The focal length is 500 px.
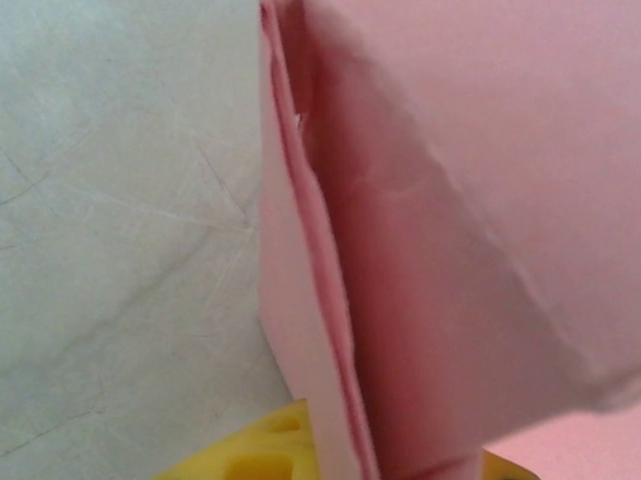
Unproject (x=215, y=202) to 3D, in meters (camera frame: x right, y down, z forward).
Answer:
(-0.028, -0.010, 0.134)

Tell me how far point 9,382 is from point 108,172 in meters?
0.055

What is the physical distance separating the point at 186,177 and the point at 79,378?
5.6 cm

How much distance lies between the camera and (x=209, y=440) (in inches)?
4.82

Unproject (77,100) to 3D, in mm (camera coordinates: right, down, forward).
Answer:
(-63, -36, 130)

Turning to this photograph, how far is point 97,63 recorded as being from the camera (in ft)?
0.438

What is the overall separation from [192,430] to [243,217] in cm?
5.5

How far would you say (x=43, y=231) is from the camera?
4.83 inches

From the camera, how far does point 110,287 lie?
0.124 m

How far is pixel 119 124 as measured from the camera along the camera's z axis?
132 mm

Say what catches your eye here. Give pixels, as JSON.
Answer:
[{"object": "paper box", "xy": [503, 166]}]

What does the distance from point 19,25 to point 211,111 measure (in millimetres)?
53

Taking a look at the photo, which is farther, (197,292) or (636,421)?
(636,421)

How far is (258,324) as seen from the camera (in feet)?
0.428

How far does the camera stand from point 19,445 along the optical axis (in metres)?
0.113

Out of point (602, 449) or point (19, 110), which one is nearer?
point (19, 110)

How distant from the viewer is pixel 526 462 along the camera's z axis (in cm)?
14.0

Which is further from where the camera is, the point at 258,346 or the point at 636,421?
the point at 636,421
